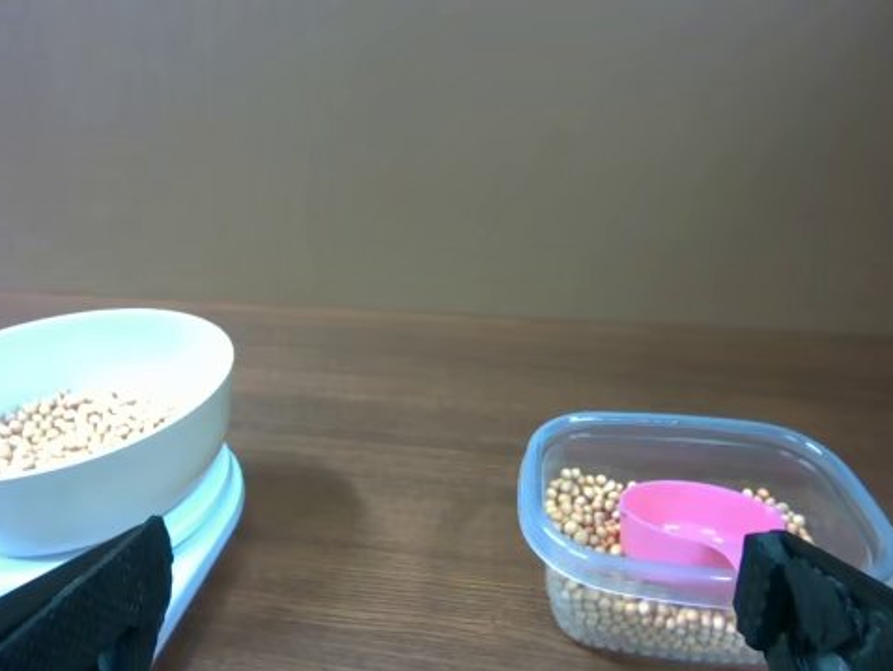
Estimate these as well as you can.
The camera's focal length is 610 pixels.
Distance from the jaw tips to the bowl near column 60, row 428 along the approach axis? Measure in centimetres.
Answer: Roughly 21.6 cm.
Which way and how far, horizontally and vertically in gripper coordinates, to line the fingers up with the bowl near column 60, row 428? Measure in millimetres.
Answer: It's 232 mm left and 120 mm down in the gripper's frame.
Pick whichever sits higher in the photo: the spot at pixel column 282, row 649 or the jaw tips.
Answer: The jaw tips are higher in the photo.
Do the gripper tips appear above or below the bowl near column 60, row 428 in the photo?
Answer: In the photo, the gripper tips are below the bowl near column 60, row 428.
